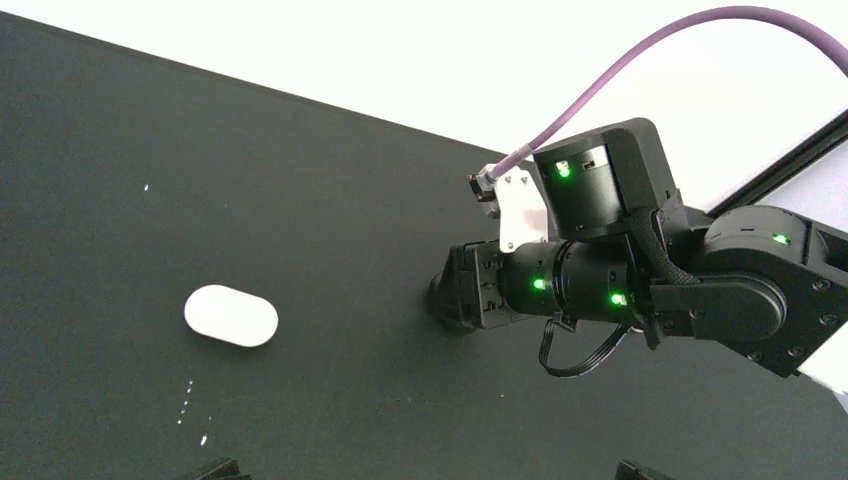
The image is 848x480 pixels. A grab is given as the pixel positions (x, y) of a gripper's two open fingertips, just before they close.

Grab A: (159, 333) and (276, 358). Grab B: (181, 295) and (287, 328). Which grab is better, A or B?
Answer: B

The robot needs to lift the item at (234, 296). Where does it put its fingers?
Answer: [[169, 328], [288, 316]]

